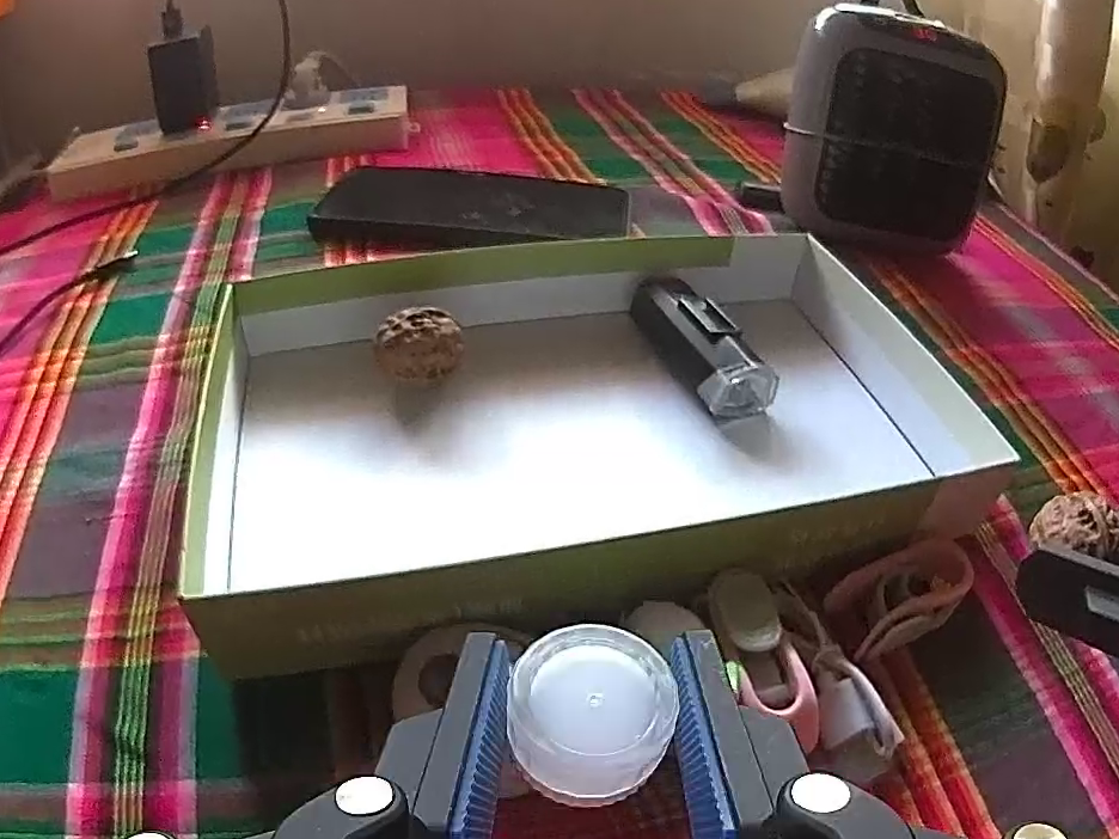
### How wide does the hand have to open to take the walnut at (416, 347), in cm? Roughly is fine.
approximately 3 cm

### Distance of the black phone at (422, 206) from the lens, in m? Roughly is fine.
approximately 0.35 m

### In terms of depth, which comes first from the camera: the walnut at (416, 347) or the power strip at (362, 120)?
the walnut

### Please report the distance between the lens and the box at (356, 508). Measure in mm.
approximately 216 mm

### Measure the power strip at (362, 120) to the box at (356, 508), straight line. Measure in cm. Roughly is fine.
approximately 31 cm

